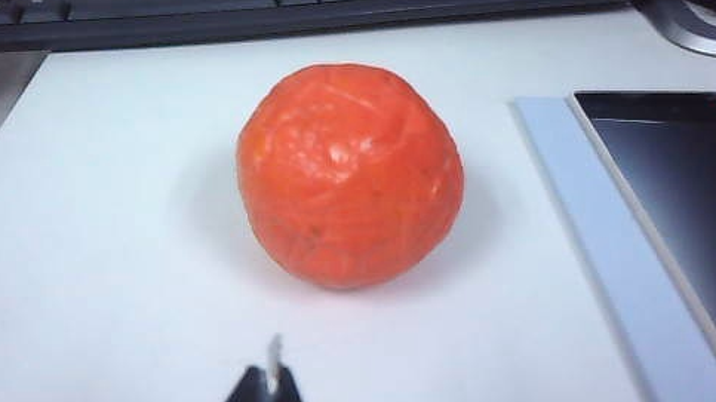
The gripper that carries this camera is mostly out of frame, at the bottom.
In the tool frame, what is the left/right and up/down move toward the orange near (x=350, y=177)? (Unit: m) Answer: 0.012m to the right; 0.030m down
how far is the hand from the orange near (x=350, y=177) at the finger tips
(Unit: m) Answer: ~0.104m
